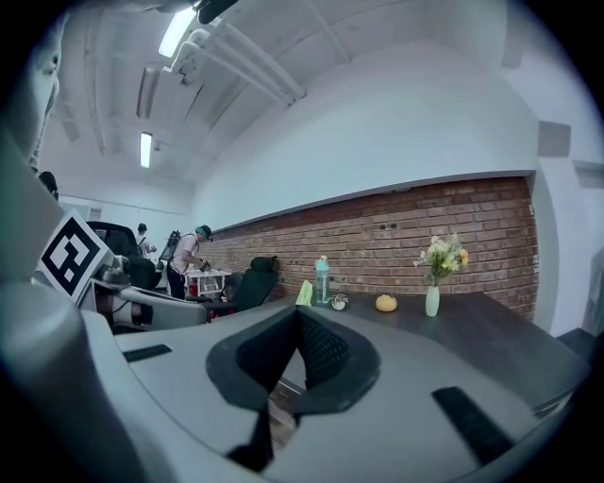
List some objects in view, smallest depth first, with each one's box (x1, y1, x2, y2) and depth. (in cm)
1. yellow pumpkin: [376, 294, 397, 312]; 57.0 cm
2. small white potted plant: [331, 294, 348, 310]; 64.7 cm
3. blue water bottle: [315, 256, 330, 305]; 78.0 cm
4. black office chair: [202, 257, 277, 316]; 124.7 cm
5. white table: [185, 269, 231, 296]; 180.7 cm

